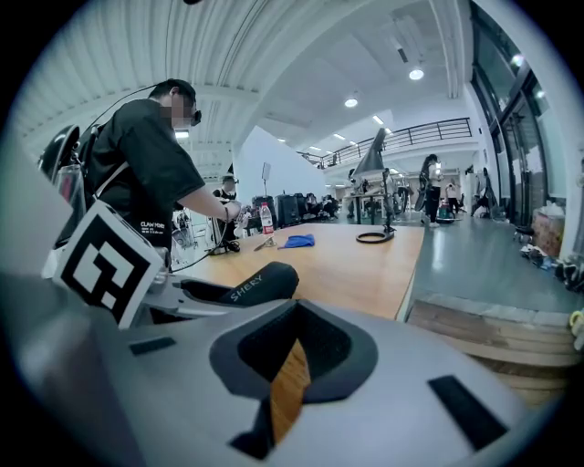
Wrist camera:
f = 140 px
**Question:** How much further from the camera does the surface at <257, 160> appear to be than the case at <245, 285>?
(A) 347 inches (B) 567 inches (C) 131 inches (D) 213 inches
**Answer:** (C) 131 inches

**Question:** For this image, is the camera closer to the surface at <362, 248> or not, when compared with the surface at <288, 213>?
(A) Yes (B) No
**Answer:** (A) Yes

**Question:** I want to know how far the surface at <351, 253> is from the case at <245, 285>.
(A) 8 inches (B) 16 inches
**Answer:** (B) 16 inches

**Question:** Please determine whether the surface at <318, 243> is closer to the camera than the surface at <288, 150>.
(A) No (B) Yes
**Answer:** (B) Yes

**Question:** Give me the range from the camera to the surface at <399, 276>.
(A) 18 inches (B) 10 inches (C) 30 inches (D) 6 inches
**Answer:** (B) 10 inches

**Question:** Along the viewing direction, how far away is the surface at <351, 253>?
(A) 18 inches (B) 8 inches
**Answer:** (A) 18 inches

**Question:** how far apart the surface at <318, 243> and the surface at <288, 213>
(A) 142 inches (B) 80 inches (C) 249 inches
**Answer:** (A) 142 inches

